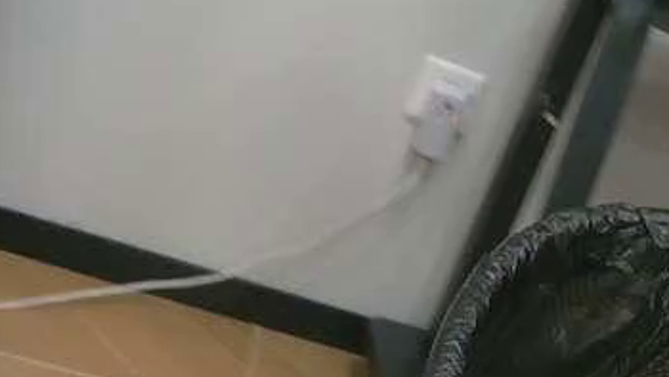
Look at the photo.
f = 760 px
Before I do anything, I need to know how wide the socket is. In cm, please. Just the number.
8.0

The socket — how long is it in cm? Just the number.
13.0

